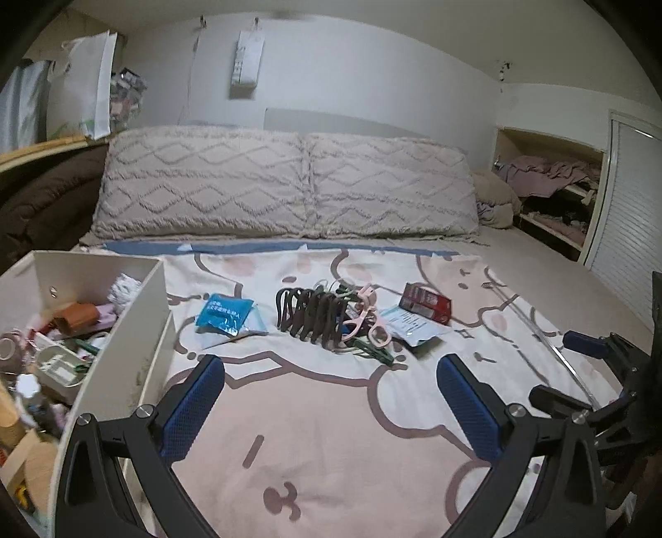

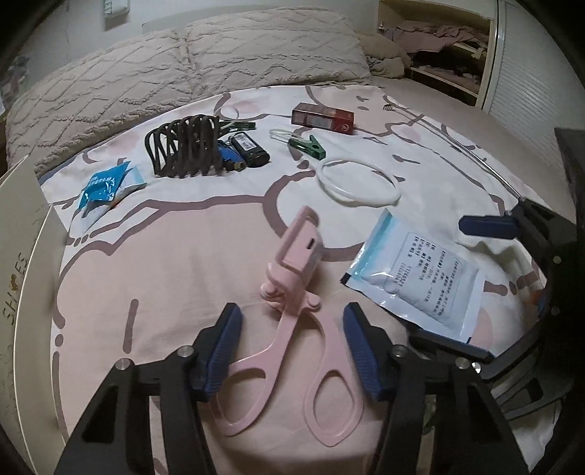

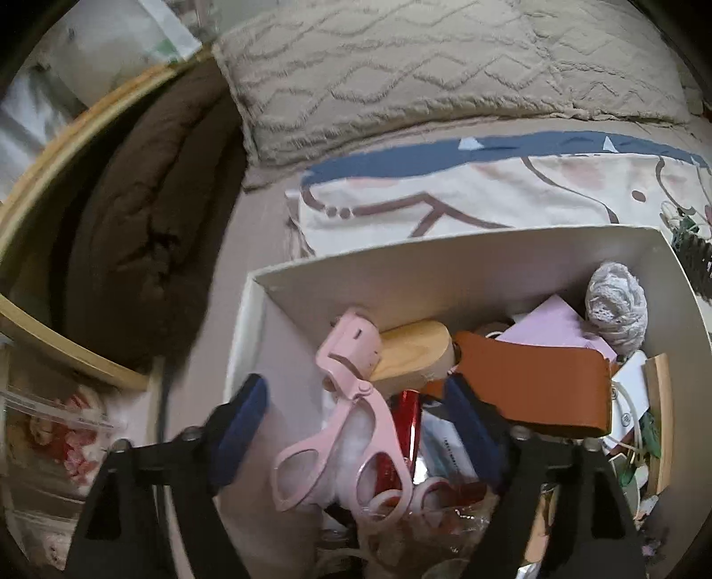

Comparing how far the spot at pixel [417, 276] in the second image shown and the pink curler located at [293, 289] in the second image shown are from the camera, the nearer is the pink curler located at [293, 289] in the second image shown.
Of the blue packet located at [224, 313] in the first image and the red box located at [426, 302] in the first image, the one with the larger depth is the red box.
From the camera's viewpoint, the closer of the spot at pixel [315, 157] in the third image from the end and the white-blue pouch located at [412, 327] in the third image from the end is the white-blue pouch located at [412, 327] in the third image from the end.
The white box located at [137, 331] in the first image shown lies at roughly seventeen centimetres from the camera.
